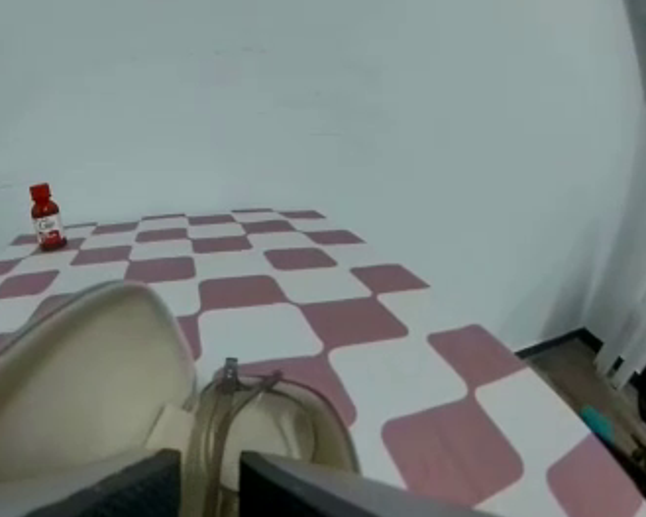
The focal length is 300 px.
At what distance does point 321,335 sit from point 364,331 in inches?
1.52

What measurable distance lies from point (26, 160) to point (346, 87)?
0.662 m

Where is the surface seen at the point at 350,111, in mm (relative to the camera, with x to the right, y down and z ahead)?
(71, -314, 648)

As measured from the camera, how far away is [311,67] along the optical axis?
1.897ft

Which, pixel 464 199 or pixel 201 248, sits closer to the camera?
pixel 201 248

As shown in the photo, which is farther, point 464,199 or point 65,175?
point 464,199

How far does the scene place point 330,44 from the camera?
1.899 feet

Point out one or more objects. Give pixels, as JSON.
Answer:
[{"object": "thin-framed glasses", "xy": [220, 435]}]

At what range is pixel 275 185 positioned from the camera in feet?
2.066

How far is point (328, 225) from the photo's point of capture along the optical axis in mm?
555

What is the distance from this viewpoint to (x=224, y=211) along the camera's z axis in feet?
1.931

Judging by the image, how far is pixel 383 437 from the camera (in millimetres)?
158

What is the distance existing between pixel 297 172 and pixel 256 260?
1.097 ft

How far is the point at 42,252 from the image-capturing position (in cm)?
32.1

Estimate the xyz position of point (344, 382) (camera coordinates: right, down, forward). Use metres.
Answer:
(0.018, 0.081, 0.194)

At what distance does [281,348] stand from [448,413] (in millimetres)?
123

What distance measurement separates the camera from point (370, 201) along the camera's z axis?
74.9cm

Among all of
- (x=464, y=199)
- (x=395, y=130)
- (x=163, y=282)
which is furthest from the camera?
(x=464, y=199)
